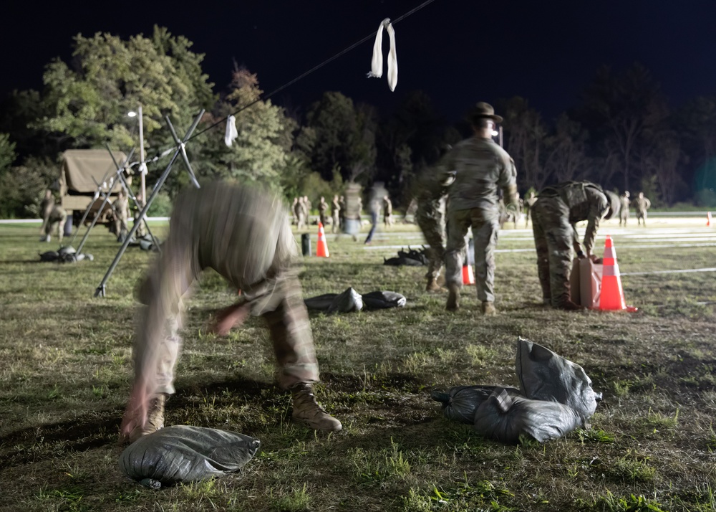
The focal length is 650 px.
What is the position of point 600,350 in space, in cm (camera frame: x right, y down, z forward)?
(199, 77, 531)

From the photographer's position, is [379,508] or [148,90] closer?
[379,508]

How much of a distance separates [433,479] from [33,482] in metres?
1.74

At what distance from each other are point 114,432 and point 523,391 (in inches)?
87.9

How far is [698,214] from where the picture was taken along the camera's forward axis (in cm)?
5216

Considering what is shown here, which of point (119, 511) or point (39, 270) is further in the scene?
point (39, 270)

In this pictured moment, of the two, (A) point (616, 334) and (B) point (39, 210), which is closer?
(A) point (616, 334)

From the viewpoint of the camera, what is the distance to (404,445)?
10.6 ft

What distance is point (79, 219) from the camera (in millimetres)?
20922

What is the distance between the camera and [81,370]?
482cm

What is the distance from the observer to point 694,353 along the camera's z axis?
515 cm

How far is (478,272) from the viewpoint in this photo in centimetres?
697

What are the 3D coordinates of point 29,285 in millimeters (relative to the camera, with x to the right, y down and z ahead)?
(-4934, 436, 9727)

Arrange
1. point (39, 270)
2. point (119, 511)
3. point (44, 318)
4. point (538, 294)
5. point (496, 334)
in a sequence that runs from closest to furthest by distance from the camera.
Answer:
point (119, 511) → point (496, 334) → point (44, 318) → point (538, 294) → point (39, 270)

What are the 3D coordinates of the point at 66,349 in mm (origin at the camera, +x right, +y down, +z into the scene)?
(-2482, 797, 5520)

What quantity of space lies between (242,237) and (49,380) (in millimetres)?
2311

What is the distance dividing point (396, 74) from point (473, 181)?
6.62ft

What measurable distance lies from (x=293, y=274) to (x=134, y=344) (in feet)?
2.90

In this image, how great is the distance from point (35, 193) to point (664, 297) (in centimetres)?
4504

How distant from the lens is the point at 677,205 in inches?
2670

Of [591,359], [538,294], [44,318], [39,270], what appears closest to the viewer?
[591,359]

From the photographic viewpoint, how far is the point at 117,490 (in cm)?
274

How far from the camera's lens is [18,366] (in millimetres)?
4906
